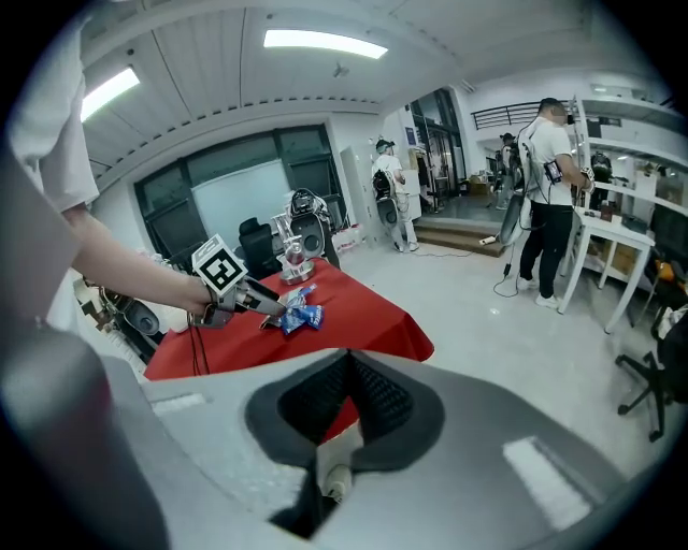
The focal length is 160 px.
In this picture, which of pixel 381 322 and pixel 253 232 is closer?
pixel 381 322

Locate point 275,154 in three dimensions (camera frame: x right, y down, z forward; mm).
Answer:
(-1290, -2090, 2422)

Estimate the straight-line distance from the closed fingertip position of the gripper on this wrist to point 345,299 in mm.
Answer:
316

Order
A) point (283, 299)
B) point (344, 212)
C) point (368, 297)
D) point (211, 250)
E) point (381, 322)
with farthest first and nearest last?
point (344, 212) → point (283, 299) → point (368, 297) → point (381, 322) → point (211, 250)

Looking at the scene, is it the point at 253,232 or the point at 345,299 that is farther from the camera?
the point at 253,232

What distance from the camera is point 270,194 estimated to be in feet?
8.47

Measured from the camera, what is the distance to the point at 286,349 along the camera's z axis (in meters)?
0.31

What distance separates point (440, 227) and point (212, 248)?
10.235 feet

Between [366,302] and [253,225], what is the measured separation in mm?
2051

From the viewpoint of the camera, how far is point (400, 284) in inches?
70.44

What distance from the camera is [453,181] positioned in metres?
4.86

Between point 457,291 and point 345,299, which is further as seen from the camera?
point 457,291

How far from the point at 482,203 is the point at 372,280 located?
4.26m

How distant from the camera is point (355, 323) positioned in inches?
13.00

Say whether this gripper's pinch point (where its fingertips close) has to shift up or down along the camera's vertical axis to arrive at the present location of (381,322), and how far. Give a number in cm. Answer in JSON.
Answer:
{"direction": "down", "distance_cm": 5.2}

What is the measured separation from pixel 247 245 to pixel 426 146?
505.7 cm

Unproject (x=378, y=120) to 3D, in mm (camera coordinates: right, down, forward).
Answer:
(669, -3209, 2730)

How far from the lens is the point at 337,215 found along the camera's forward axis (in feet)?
10.70

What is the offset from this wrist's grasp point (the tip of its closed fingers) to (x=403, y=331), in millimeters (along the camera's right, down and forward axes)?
(120, 70, 202)

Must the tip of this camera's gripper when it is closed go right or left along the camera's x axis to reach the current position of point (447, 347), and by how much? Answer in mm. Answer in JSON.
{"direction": "right", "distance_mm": 698}

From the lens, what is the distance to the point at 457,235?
2306mm

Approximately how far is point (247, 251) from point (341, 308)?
2.02 metres

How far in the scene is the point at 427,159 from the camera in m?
3.10

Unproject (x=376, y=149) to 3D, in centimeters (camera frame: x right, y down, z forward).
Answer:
(47.2, -195.8, 227.1)

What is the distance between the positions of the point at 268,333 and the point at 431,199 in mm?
4408

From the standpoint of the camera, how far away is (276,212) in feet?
8.91

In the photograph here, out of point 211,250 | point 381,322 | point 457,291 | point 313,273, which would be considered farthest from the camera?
point 457,291
